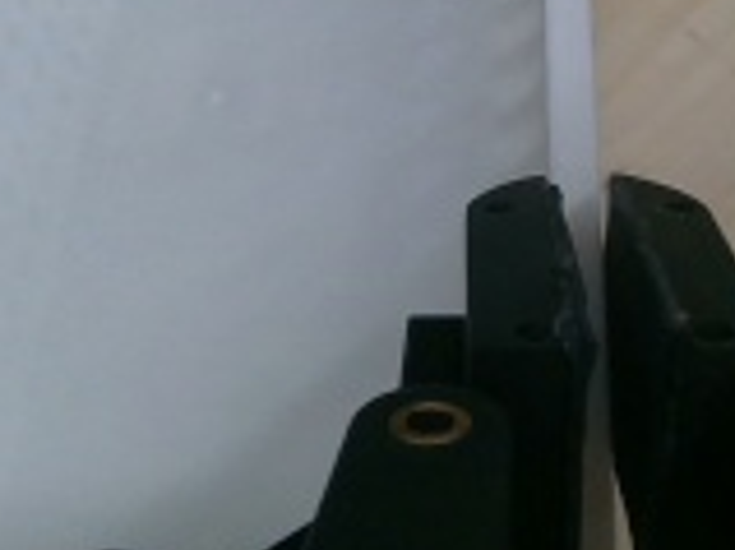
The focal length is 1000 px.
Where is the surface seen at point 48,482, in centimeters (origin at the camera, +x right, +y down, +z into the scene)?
(-6.1, 4.0, 20.8)

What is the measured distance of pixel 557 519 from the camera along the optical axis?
7.9 centimetres

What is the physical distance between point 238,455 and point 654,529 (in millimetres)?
131

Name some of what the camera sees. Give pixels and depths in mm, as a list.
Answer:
- white basket (43,214): 234 mm

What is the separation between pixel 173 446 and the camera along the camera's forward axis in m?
0.205

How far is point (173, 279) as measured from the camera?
0.724 ft

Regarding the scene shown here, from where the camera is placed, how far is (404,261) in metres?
0.210

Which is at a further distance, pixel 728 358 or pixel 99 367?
pixel 99 367

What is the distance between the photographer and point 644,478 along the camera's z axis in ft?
0.268

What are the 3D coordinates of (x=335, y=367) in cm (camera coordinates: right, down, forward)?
(-0.6, 1.8, 20.4)

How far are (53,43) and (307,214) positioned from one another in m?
0.086

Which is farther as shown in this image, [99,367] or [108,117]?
[108,117]

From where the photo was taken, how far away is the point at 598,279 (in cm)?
10.2

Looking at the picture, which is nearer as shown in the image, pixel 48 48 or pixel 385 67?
pixel 385 67

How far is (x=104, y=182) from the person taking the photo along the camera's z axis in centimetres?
23.4

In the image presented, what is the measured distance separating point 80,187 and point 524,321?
0.176m

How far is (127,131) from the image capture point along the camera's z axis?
0.239 meters

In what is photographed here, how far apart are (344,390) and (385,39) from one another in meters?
0.085
